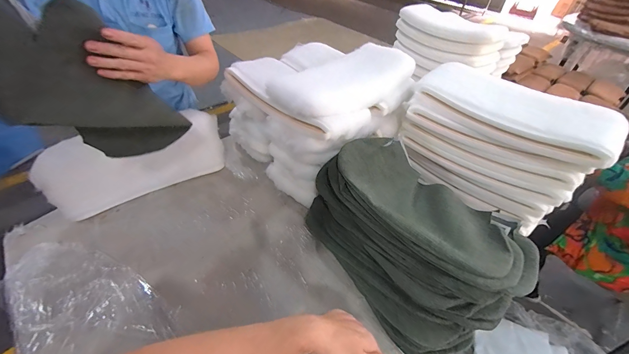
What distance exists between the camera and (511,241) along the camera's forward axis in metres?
0.64

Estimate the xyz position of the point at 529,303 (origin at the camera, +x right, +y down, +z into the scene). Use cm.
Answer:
(105.0, 61.8, 136.9)

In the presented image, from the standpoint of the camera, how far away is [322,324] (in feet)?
1.26

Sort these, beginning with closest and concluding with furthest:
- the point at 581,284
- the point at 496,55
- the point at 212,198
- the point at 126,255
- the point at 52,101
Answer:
the point at 52,101
the point at 126,255
the point at 212,198
the point at 496,55
the point at 581,284

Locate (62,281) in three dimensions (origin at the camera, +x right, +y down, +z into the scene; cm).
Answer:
(-60.9, 25.3, 67.6)

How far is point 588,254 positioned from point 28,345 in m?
1.77

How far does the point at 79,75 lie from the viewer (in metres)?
0.47

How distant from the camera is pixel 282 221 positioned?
2.807ft

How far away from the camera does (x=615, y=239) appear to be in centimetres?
106.2

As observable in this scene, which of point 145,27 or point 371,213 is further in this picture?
point 145,27

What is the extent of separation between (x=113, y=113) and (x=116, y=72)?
0.08 metres

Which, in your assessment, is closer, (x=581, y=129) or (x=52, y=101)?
(x=52, y=101)

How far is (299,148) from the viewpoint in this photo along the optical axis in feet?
2.43

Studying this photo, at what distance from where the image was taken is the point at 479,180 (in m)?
0.81

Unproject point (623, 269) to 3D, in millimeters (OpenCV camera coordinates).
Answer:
(1180, 355, 1070)

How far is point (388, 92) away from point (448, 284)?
20.94 inches

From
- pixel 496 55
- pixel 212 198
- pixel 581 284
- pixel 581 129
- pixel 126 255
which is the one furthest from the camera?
pixel 581 284

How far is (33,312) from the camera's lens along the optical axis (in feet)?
2.06

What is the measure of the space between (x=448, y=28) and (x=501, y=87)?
66.5 centimetres

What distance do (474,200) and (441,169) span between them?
13.3 centimetres

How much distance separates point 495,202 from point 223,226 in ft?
2.62

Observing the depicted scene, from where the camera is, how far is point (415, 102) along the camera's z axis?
2.637 ft

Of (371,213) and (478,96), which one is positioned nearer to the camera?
(371,213)
